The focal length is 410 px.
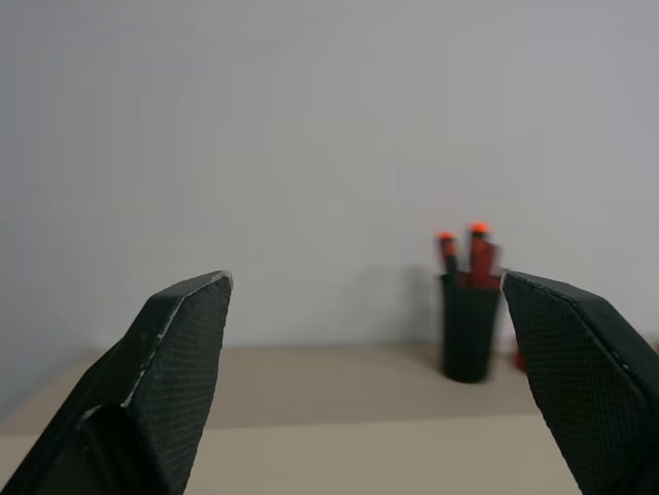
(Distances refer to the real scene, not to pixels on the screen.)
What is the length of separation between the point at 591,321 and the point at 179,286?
80 millimetres

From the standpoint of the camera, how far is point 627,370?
61 millimetres

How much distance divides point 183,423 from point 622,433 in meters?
0.072

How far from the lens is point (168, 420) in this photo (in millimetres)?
66

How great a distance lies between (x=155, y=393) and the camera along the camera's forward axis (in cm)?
6.2

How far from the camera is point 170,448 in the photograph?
0.067 meters

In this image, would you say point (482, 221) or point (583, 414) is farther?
point (482, 221)

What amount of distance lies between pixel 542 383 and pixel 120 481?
0.263 ft

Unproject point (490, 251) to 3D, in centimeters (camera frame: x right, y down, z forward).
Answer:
(18.9, 0.2, 47.3)

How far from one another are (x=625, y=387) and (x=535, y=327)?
26 mm

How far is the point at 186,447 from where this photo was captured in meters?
0.074

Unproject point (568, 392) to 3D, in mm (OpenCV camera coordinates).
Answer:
(45, 27, 75)

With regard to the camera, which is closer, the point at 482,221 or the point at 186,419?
the point at 186,419

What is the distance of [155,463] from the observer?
0.063 m

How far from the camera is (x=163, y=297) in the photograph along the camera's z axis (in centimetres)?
7.5

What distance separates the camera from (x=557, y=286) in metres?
0.083

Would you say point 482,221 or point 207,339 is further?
point 482,221
